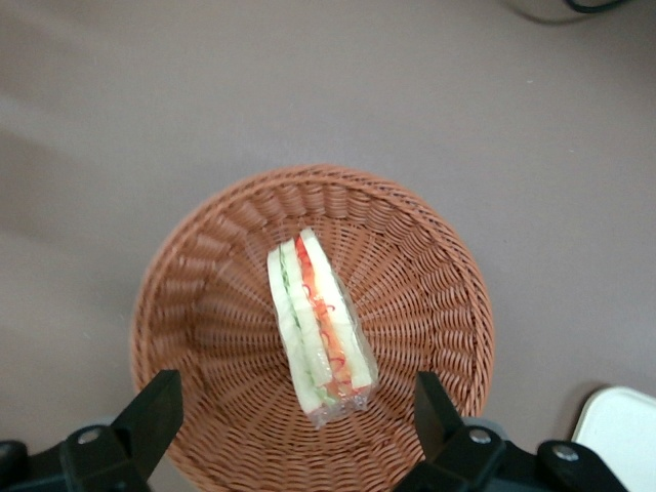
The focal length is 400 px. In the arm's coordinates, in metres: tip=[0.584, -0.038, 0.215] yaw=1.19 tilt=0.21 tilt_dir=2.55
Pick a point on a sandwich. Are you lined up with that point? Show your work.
Sandwich: at (318, 329)
Where the gripper would land: (305, 335)
Offset right in the image ≈ 0.009 m
Offset up in the image ≈ 0.004 m
Image right, in the arm's axes = (cos(yaw), sin(yaw)) = (cos(1.19), sin(1.19)) = (0.372, 0.928)
Image up, in the arm's axes = (-sin(yaw), cos(yaw)) = (-0.928, 0.372)
Move = offset right × image right + offset up × image up = 0.009 × (0.372, 0.928) + 0.004 × (-0.928, 0.372) = (0.000, 0.010) m
New position = tip + move = (0.584, -0.038) + (0.000, 0.010) = (0.584, -0.028) m
Distance to move = √(0.000² + 0.010²) = 0.010 m
Lined up (within 0.02 m)? 0.010 < 0.02, so yes
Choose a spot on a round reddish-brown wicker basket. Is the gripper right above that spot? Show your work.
Round reddish-brown wicker basket: at (204, 276)
Where the gripper would land: (305, 335)
Offset right in the image ≈ -0.090 m
Offset up in the image ≈ 0.038 m
Image right, in the arm's axes = (cos(yaw), sin(yaw)) = (cos(1.19), sin(1.19)) = (0.372, 0.928)
Image up, in the arm's axes = (-sin(yaw), cos(yaw)) = (-0.928, 0.372)
Move = offset right × image right + offset up × image up = -0.090 × (0.372, 0.928) + 0.038 × (-0.928, 0.372) = (-0.069, -0.069) m
New position = tip + move = (0.584, -0.038) + (-0.069, -0.069) = (0.515, -0.107) m
Distance to move = √((-0.069)² + (-0.069)²) = 0.098 m
Lined up (within 0.02 m)? 0.098 ≥ 0.02, so no
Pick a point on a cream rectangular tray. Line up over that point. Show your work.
Cream rectangular tray: at (619, 432)
Where the gripper would land: (305, 335)
Offset right in the image ≈ 0.302 m
Offset up in the image ≈ -0.120 m
Image right, in the arm's axes = (cos(yaw), sin(yaw)) = (cos(1.19), sin(1.19)) = (0.372, 0.928)
Image up, in the arm's axes = (-sin(yaw), cos(yaw)) = (-0.928, 0.372)
Move = offset right × image right + offset up × image up = 0.302 × (0.372, 0.928) + (-0.120) × (-0.928, 0.372) = (0.224, 0.236) m
New position = tip + move = (0.584, -0.038) + (0.224, 0.236) = (0.808, 0.198) m
Distance to move = √(0.224² + 0.236²) = 0.325 m
Already lined up (within 0.02 m)? 0.325 ≥ 0.02, so no
